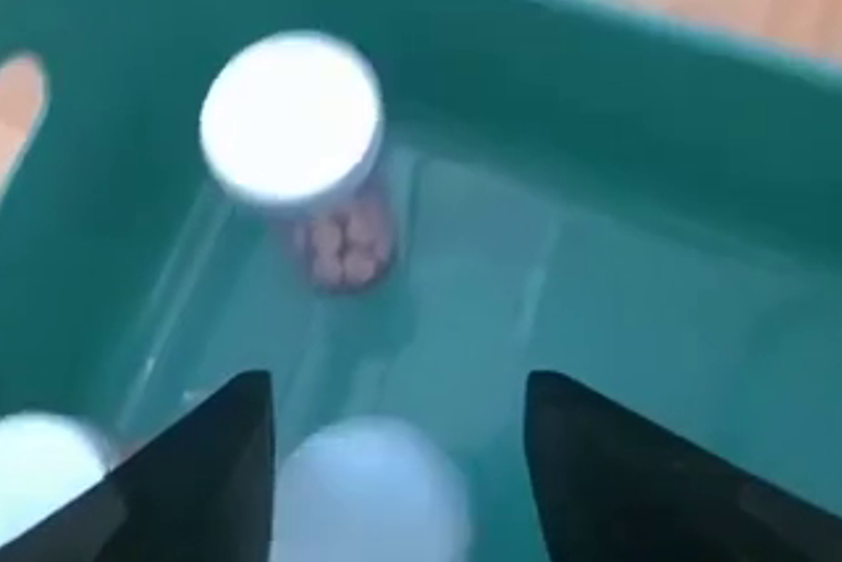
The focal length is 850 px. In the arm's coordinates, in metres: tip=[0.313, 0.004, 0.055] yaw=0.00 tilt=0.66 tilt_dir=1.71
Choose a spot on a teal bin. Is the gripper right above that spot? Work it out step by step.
Teal bin: at (662, 101)
Spot straight below the gripper: (404, 413)
Gap right in the picture ≈ 0.045 m
Gap up in the picture ≈ 0.056 m
Picture right, in the arm's axes = (cos(yaw), sin(yaw)) = (cos(0.00), sin(0.00)) = (1.000, 0.000)
Picture up, in the arm's axes = (-sin(yaw), cos(yaw)) = (0.000, 1.000)
Move = gap right × picture right + gap up × picture up = 0.045 × (1.000, 0.000) + 0.056 × (0.000, 1.000) = (0.045, 0.056) m
Target = tip + move = (0.313, 0.004) + (0.045, 0.056) = (0.358, 0.060) m
Length of the move = √(0.045² + 0.056²) = 0.072 m
Lined up (within 0.02 m)? 0.072 ≥ 0.02, so no
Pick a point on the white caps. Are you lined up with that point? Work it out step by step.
White caps: at (289, 119)
Spot straight below the gripper: (404, 413)
Gap right in the picture ≈ -0.015 m
Gap up in the picture ≈ 0.042 m
Picture right, in the arm's axes = (cos(yaw), sin(yaw)) = (cos(0.00), sin(0.00)) = (1.000, 0.000)
Picture up, in the arm's axes = (-sin(yaw), cos(yaw)) = (0.000, 1.000)
Move = gap right × picture right + gap up × picture up = -0.015 × (1.000, 0.000) + 0.042 × (0.000, 1.000) = (-0.015, 0.042) m
Target = tip + move = (0.313, 0.004) + (-0.015, 0.042) = (0.298, 0.046) m
Length of the move = √((-0.015)² + 0.042²) = 0.045 m
Lined up (within 0.02 m)? 0.045 ≥ 0.02, so no
